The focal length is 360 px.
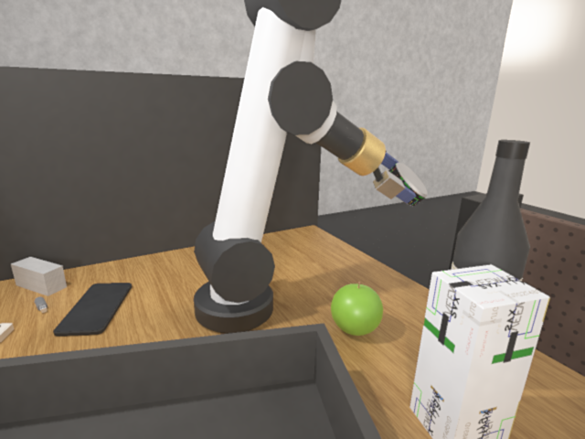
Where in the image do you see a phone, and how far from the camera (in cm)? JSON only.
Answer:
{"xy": [93, 310], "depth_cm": 58.1}

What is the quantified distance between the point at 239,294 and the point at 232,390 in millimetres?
137

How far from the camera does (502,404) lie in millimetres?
357

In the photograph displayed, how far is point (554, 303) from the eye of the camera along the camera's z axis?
1352 millimetres

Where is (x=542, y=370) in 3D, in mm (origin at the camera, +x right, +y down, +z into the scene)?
(336, 203, 487)

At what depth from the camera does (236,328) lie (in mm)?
541

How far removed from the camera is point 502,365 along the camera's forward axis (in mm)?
337

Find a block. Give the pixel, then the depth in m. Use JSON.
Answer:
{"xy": [38, 275], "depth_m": 0.626}

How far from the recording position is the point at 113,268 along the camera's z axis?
2.420ft

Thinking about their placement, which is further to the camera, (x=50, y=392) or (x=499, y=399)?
(x=50, y=392)

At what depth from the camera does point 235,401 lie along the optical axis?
1.384ft

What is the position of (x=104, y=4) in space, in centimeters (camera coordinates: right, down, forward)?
(-120.7, -138.3, 232.5)

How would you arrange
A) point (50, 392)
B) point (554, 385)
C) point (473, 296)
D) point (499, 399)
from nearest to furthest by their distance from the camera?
point (473, 296)
point (499, 399)
point (50, 392)
point (554, 385)

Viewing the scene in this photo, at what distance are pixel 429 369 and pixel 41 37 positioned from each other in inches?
110.40

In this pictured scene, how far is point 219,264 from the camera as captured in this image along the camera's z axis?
1.660ft

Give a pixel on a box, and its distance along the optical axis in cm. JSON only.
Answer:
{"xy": [475, 352], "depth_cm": 32.0}

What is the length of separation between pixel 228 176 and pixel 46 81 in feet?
1.286

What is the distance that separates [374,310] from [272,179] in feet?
0.784

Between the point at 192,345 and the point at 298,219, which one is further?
the point at 298,219

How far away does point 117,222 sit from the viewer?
0.751 metres
